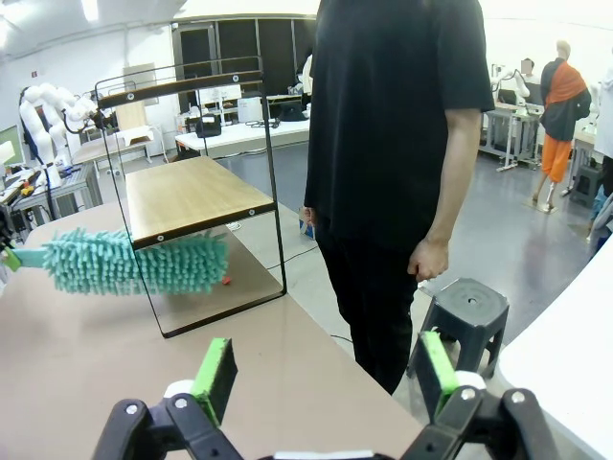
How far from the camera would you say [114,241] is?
44.5 centimetres

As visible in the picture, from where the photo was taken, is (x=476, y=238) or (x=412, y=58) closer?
(x=412, y=58)

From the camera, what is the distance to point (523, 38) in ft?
13.757

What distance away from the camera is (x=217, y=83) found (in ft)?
1.247

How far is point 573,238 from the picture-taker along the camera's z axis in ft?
7.383

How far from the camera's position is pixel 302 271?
2154 millimetres

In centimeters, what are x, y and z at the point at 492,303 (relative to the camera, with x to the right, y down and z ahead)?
(68.1, 23.4, 112.2)

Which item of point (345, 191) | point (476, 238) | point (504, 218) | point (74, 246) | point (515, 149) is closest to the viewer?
point (74, 246)

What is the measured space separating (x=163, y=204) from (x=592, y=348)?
0.700 meters

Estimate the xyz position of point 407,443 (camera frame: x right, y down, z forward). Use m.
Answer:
(0.105, 0.214, 0.307)

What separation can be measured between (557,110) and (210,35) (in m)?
5.904

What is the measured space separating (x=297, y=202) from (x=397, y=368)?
7.868 feet

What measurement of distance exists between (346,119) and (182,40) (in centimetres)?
633.9

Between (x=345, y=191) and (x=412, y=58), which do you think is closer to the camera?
(x=412, y=58)

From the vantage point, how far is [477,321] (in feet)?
3.451

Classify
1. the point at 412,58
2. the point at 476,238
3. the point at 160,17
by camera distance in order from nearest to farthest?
the point at 412,58
the point at 476,238
the point at 160,17

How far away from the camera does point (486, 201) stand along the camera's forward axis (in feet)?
9.758

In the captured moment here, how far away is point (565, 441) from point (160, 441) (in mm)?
432

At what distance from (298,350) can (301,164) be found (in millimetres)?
3957

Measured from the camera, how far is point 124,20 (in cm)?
438.1

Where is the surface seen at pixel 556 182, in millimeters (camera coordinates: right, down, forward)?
(2241, -512, 2500)

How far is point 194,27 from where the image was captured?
534.4cm

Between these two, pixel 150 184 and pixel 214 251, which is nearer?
pixel 214 251
